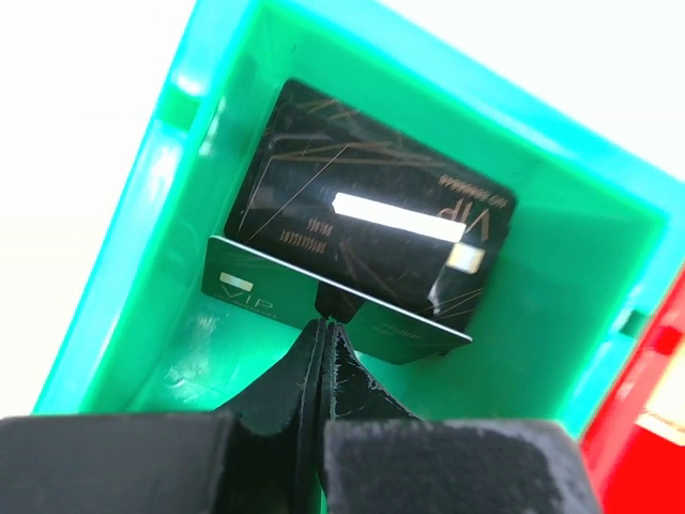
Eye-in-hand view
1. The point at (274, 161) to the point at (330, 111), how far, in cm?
2.3 cm
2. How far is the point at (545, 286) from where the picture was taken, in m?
0.123 m
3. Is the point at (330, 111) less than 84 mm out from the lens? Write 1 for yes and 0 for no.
0
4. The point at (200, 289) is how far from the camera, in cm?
16.0 cm
